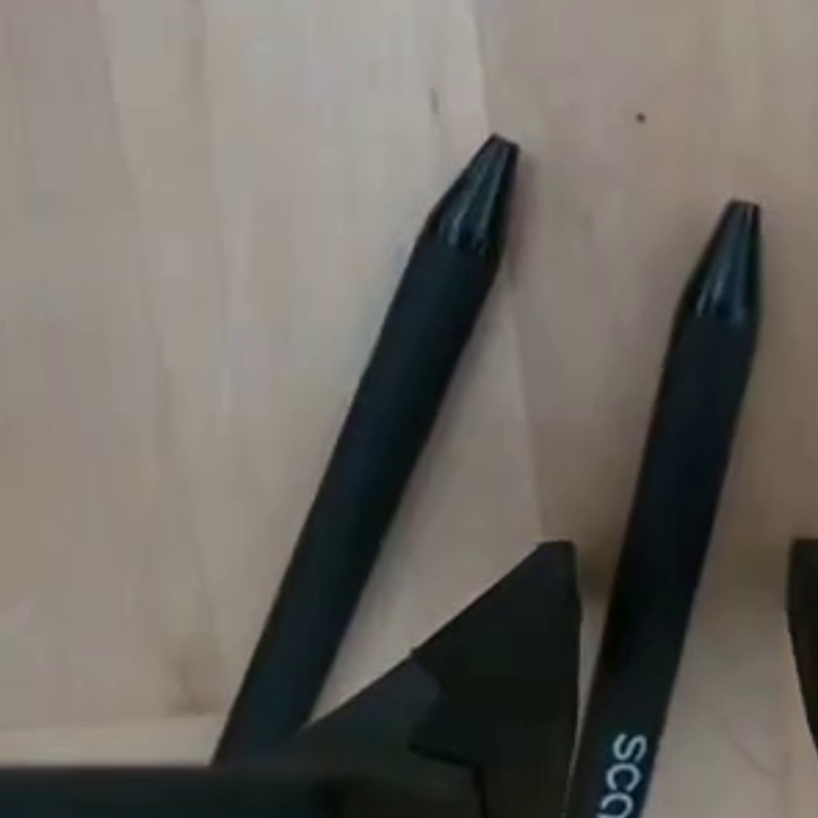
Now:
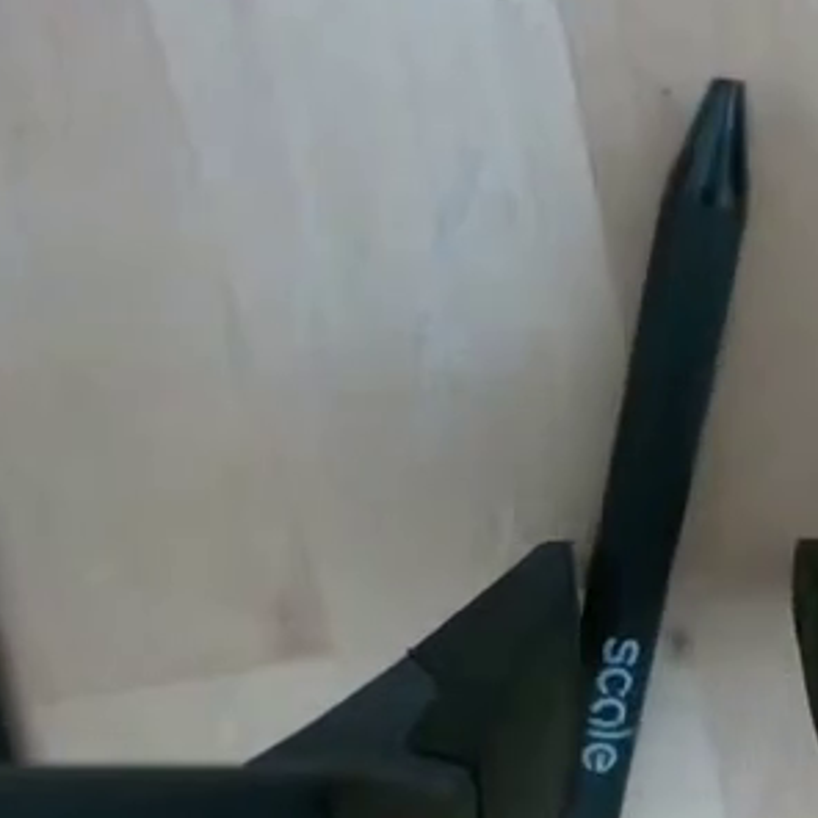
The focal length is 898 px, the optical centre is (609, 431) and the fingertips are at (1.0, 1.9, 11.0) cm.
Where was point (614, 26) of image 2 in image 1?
[542, 150]
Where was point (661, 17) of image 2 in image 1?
[587, 147]
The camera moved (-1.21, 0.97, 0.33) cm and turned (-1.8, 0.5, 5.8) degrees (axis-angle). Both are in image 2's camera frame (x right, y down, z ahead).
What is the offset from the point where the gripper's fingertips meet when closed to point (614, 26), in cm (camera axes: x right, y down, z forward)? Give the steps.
In image 1: (542, 150)
Lens distortion: small
Without the rotation = (542, 150) rotated by (1.8, -0.5, -5.8) degrees = (504, 127)
Disparity in x = 504 - 614 = -110 px
Pixels from centre = 504 - 609 = -105 px
Depth = (focal length · move right - pixels from centre · move ahead) / disparity = (898 · (-1.21) - (-105) · 0.33) / (-110) = (-1086.58 - (-34.65)) / (-110) = -1051.93 / (-110) = 9.6 cm
Right of the camera = (x - centre x) · depth / focal length = (614 - 609) · 9.6 / 898 = 0.1 cm
Down from the camera = (y - centre y) · depth / focal length = (26 - 431) · 9.6 / 898 = -4.3 cm
From the fingertips = (right, down, depth) - fingertips = (0.1, -4.3, 9.6) - (1.0, 1.9, 11.0) = (-0.9, -6.2, -1.4) cm
Is that point where the fingertips would close? no
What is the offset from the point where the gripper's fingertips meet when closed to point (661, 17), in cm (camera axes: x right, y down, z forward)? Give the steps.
In image 1: (587, 147)
Lens distortion: small
Without the rotation = (587, 147) rotated by (1.8, -0.5, -5.8) degrees = (549, 120)
Disparity in x = 549 - 661 = -112 px
Pixels from centre = 549 - 609 = -60 px
Depth = (focal length · move right - pixels from centre · move ahead) / disparity = (898 · (-1.21) - (-60) · 0.33) / (-112) = (-1086.58 - (-19.8)) / (-112) = -1066.78 / (-112) = 9.5 cm
Right of the camera = (x - centre x) · depth / focal length = (661 - 609) · 9.5 / 898 = 0.6 cm
Down from the camera = (y - centre y) · depth / focal length = (17 - 431) · 9.5 / 898 = -4.4 cm
From the fingertips = (right, down, depth) - fingertips = (0.6, -4.4, 9.5) - (1.0, 1.9, 11.0) = (-0.4, -6.3, -1.5) cm
Is that point where the fingertips would close? no
